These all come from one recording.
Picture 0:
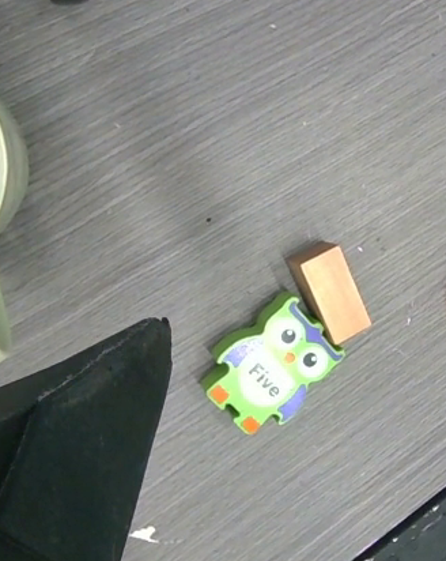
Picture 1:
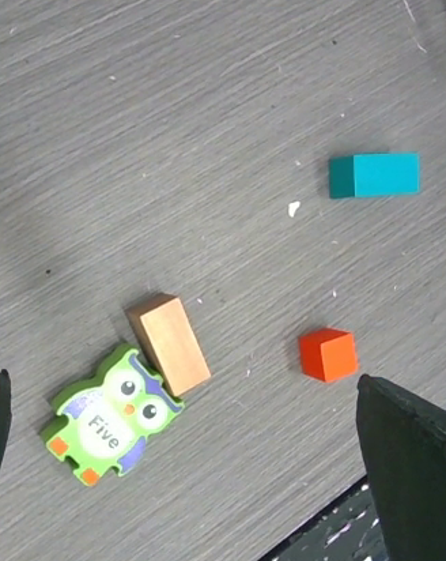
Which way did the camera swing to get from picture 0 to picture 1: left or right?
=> right
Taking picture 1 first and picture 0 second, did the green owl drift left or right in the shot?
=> right
